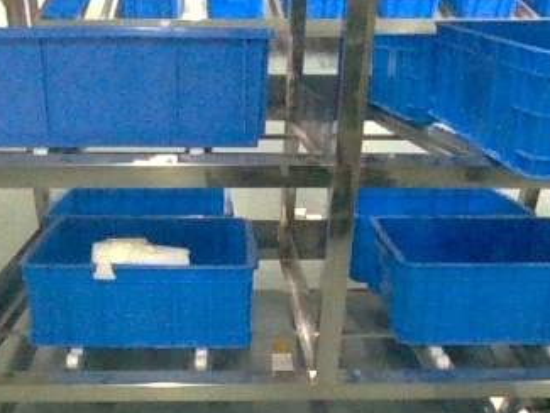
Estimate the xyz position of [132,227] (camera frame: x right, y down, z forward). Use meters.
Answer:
(-0.305, 0.046, 1.466)

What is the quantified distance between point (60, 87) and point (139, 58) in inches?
4.89

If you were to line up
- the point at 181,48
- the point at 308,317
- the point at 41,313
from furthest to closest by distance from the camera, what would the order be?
the point at 308,317
the point at 41,313
the point at 181,48

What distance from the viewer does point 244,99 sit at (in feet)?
3.354

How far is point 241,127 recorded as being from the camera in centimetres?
103.5

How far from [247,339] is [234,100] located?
18.50 inches

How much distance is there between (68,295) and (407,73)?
779 millimetres

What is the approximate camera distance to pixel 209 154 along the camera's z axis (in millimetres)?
1035

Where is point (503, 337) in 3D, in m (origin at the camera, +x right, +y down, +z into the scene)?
(0.435, 0.252, 1.316)

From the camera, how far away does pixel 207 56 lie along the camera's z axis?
3.272 ft

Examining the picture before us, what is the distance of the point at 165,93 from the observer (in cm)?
101.0

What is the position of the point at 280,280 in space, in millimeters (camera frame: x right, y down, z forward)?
(13, 200, 1845)

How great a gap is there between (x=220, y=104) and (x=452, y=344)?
65.6cm

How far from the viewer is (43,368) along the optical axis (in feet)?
4.417

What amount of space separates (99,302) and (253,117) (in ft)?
1.497

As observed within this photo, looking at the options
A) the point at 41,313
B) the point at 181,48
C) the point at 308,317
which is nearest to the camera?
the point at 181,48

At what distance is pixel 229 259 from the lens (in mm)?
1477

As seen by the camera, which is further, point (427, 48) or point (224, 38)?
point (427, 48)

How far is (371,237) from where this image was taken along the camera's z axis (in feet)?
5.079

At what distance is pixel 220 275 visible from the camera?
1.211 m

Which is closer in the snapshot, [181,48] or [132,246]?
[181,48]

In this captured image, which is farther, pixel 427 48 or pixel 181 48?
pixel 427 48

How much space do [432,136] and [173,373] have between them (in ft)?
2.085
